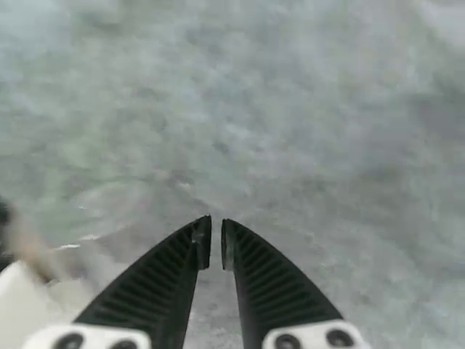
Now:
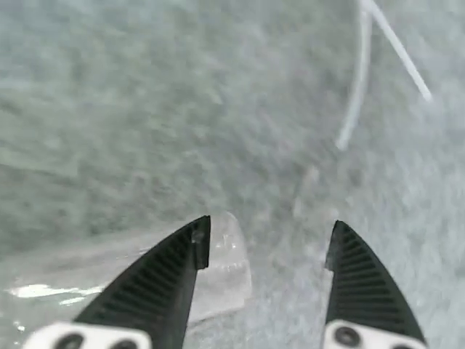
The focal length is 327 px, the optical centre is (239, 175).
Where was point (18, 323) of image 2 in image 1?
hidden
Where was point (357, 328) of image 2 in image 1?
on the gripper
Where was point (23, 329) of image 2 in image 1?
hidden
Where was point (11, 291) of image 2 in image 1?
hidden
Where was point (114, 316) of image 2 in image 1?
on the gripper
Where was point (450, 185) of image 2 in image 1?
out of view
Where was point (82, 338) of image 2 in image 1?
on the gripper
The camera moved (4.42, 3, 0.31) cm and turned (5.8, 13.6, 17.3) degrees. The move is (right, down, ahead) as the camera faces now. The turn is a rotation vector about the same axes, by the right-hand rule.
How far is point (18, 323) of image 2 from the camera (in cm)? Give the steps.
Same point in image 1: hidden, so can't triangulate
Estimated depth ≈ 14.7 cm
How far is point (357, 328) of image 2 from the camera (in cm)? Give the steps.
Same point in image 1: it moves with the camera, so can't triangulate
Estimated depth ≈ 7.6 cm
